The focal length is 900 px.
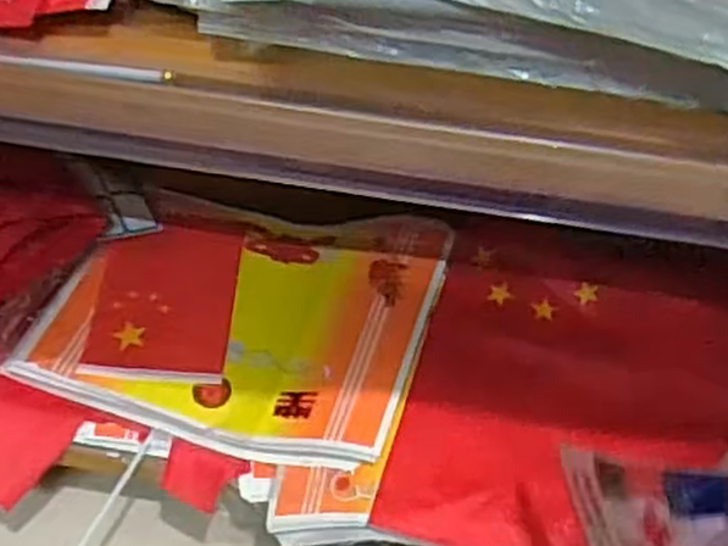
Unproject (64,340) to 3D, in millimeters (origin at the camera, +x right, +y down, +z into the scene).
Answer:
(-289, 65, 865)

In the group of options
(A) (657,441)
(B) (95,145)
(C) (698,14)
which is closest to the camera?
(C) (698,14)

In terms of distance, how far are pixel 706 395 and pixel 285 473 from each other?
1.230 feet

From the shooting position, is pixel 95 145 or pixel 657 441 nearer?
pixel 95 145

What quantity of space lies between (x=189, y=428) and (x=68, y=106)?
0.373 metres

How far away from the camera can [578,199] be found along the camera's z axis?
542 mm

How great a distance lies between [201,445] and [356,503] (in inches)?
6.42

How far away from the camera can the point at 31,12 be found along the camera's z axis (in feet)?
1.564

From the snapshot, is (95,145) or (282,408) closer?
(95,145)

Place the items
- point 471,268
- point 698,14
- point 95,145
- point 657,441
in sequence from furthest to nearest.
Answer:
point 471,268 > point 657,441 > point 95,145 > point 698,14

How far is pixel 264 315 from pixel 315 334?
0.066m

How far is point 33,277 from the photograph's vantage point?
86.9 centimetres

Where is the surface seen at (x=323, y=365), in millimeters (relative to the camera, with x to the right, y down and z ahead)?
(-37, 85, 827)

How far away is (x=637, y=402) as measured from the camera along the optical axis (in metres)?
0.801

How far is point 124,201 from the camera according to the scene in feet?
3.083

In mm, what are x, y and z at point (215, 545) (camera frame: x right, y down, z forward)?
(-150, 276, 911)

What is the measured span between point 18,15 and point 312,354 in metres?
0.441

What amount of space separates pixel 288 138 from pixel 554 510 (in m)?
0.377

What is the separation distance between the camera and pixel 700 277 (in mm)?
869

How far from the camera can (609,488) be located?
572 mm

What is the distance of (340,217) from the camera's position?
3.160ft

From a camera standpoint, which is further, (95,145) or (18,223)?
(18,223)

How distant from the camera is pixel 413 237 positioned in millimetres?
891
